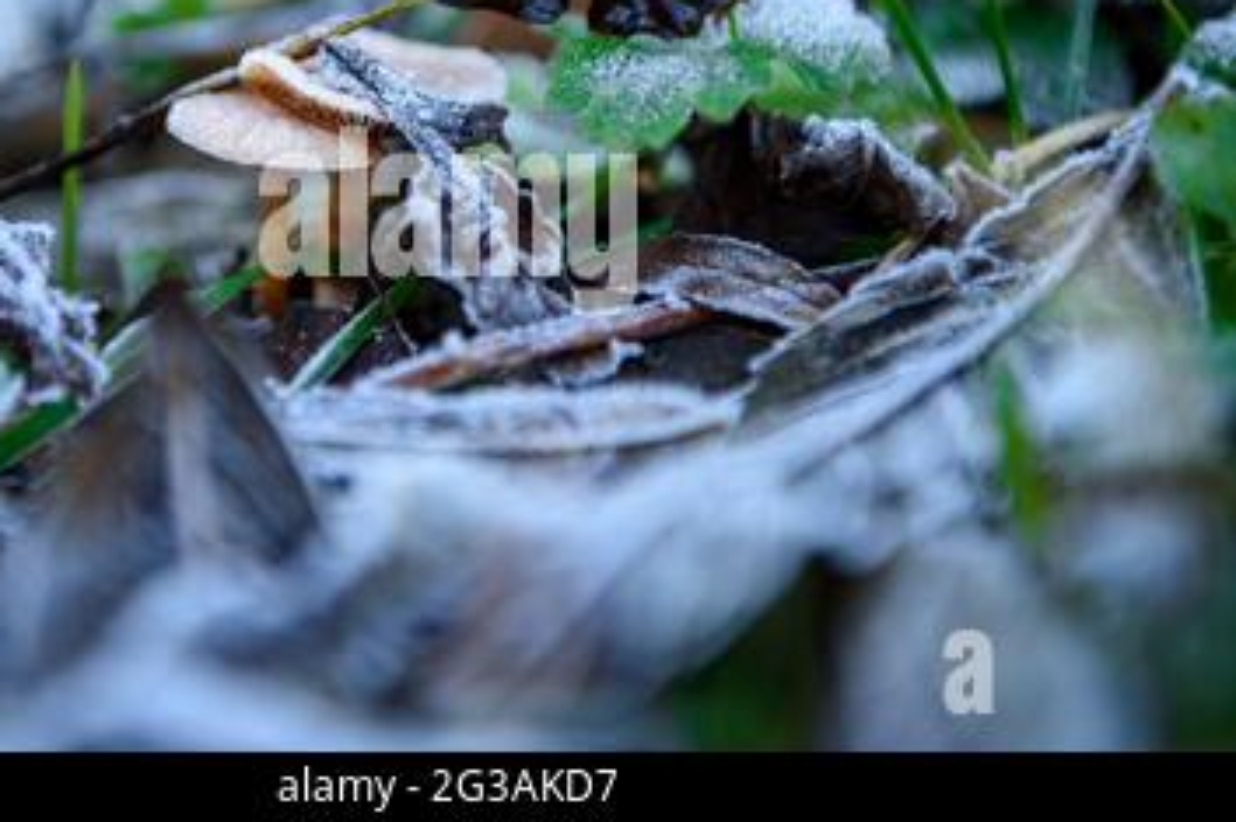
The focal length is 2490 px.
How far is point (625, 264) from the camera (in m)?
0.270
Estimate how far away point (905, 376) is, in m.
0.241
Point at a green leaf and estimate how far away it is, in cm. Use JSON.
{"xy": [723, 68], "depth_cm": 26.4}
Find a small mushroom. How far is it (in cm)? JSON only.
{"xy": [320, 110], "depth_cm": 26.2}
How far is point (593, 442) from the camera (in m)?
0.236
